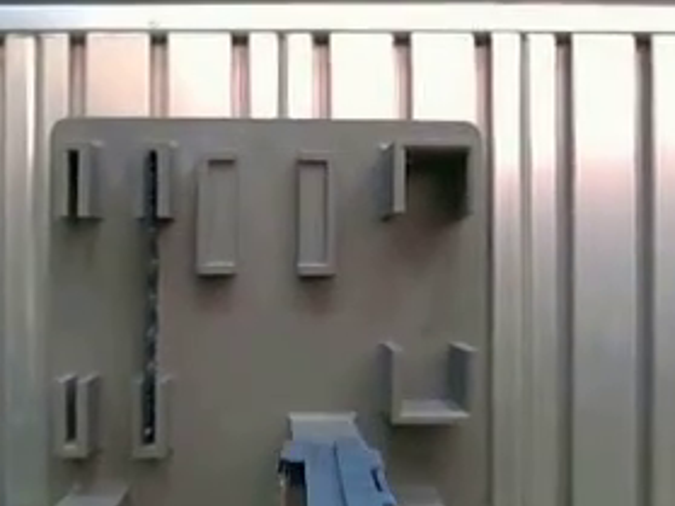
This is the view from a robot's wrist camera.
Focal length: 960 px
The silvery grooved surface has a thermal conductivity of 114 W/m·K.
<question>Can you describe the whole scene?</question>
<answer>A flat grey panel with several raised slots and brackets lies against a silvery, grooved surface. A thin dark strip with a bumpy edge stretches between two of the slots on the left. An angular part reaches in from the bottom of the view.</answer>
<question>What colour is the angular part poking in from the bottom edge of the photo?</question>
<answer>Blue</answer>
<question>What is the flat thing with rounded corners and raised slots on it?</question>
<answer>A grey holder panel</answer>
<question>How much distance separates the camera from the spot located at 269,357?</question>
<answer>Estimated at 456mm.</answer>
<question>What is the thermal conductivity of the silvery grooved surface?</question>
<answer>Its thermal conductivity is 114 W/m·K.</answer>
